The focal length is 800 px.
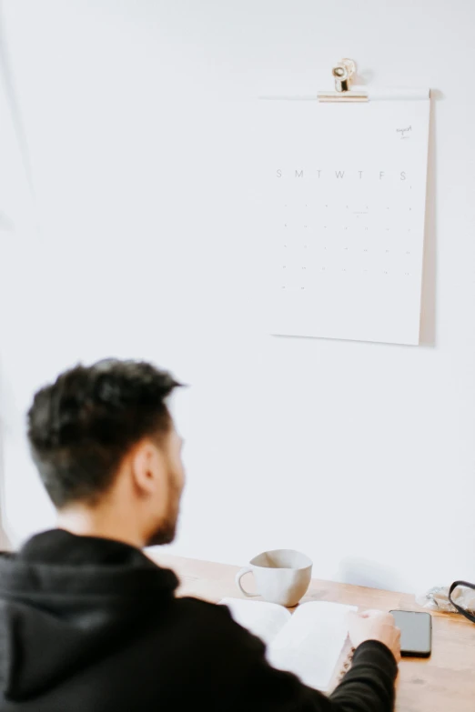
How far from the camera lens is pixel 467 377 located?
1.47 metres

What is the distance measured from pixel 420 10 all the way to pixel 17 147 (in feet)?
2.95

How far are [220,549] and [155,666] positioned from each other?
949 millimetres

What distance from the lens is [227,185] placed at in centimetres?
160

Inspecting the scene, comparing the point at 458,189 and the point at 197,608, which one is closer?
the point at 197,608

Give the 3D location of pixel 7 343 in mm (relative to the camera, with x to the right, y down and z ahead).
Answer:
(-536, -30, 1876)

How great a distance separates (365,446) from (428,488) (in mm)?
141

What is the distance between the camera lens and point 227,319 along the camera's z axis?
1643 mm

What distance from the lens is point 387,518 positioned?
1564 millimetres

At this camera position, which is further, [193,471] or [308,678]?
[193,471]

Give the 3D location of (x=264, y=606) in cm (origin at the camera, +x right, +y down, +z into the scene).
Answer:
(5, 45, 143)

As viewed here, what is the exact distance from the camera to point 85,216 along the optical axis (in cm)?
175

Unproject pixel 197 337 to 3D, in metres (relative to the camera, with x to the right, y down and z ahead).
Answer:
(-0.08, -0.04, 1.68)

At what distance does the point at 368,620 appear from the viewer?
3.95 ft

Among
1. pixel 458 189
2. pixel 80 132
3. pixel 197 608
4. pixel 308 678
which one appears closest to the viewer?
pixel 197 608

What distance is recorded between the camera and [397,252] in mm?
1472

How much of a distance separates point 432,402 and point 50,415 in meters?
0.84

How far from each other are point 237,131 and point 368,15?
32 cm

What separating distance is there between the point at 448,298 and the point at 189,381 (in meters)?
0.56

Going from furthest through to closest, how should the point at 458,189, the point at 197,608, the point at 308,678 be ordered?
the point at 458,189 → the point at 308,678 → the point at 197,608

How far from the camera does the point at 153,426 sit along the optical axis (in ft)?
3.02

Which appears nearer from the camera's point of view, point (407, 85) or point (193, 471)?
point (407, 85)

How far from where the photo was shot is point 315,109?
1.49 m
